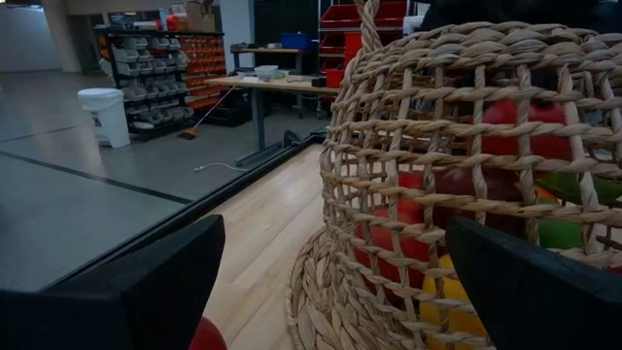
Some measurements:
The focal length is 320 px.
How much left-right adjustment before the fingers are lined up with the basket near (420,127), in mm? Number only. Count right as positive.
56
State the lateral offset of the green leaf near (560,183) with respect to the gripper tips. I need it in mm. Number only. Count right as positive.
123
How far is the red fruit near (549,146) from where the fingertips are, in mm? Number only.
138
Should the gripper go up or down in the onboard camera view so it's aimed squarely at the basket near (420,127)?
up
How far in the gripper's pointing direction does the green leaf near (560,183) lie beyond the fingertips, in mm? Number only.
60
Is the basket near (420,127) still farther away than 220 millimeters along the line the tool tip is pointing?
No
